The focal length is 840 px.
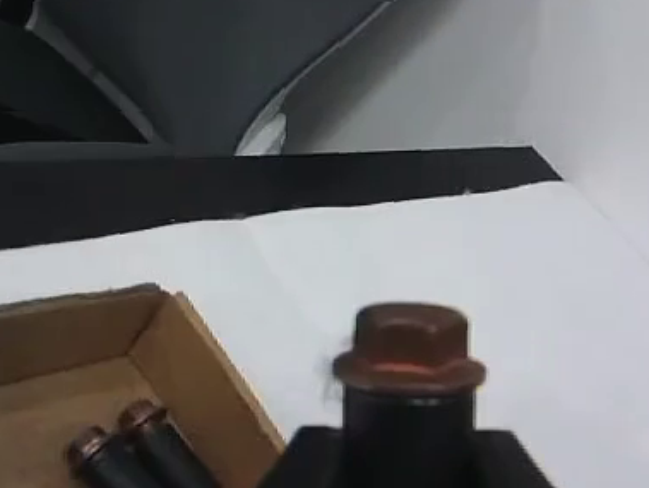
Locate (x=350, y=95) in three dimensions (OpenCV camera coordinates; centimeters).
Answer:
(2.9, -16.4, 93.8)

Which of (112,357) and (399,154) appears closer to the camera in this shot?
(112,357)

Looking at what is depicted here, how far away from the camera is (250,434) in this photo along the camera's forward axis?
328 millimetres

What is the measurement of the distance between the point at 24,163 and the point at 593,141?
1.609 ft

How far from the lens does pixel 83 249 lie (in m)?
0.412

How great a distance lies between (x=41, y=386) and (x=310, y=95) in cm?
68.1

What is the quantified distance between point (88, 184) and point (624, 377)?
361mm

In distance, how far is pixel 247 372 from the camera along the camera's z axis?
0.403 meters

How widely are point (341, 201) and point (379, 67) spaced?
1.280ft

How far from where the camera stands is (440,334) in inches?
4.18

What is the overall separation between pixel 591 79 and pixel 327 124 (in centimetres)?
32.8

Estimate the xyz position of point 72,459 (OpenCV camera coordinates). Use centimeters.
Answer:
(-9.1, 7.8, 31.5)

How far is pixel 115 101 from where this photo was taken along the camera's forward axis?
98.3 centimetres

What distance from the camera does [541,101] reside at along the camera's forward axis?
0.770 meters

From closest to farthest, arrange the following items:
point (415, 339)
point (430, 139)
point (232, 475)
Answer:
point (415, 339) < point (232, 475) < point (430, 139)

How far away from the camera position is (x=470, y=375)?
10.7 centimetres

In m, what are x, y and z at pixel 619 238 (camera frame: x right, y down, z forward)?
(0.254, -0.005, 0.714)

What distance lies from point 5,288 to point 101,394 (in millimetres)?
65

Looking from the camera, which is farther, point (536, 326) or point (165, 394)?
point (536, 326)

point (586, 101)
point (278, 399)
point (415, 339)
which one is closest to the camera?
point (415, 339)

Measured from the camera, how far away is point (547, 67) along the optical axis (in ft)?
2.495

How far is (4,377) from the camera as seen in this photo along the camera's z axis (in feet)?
1.090

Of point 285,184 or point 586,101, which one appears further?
point 586,101
